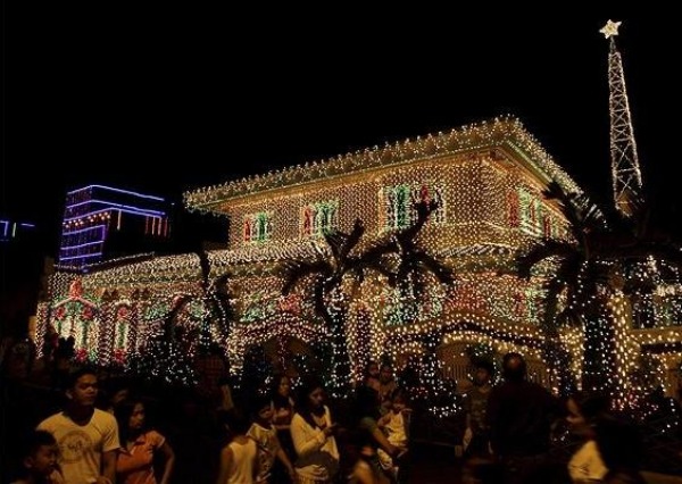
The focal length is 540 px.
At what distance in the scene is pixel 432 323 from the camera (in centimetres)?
1114

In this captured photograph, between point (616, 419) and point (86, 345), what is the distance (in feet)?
73.8

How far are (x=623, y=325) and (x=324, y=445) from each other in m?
5.77

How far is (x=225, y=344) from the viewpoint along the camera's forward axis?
14.2 m

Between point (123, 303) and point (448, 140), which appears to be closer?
point (448, 140)

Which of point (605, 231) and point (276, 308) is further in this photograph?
point (276, 308)

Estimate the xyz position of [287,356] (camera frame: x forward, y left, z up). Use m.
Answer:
(12.70, 1.26, -2.66)

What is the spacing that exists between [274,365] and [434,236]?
5536 millimetres

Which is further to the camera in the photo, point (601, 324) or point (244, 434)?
point (601, 324)

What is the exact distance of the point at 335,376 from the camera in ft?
37.7

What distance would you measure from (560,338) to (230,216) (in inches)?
529

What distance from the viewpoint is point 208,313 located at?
47.5 feet

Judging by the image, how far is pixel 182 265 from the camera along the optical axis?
60.9 ft

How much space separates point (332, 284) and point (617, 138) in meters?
13.8

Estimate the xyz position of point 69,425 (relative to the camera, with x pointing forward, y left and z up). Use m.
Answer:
(3.89, 1.94, -1.31)

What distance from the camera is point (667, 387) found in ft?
35.5

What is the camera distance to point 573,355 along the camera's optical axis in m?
10.0

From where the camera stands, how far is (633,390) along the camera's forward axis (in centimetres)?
841

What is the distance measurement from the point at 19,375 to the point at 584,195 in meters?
12.9

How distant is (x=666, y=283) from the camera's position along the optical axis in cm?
1181

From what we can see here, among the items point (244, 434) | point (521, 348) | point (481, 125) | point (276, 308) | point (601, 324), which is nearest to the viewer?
point (244, 434)

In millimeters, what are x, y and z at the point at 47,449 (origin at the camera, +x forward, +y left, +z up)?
(3295, 1777, -1254)

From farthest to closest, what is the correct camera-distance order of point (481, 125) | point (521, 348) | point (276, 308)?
1. point (276, 308)
2. point (481, 125)
3. point (521, 348)
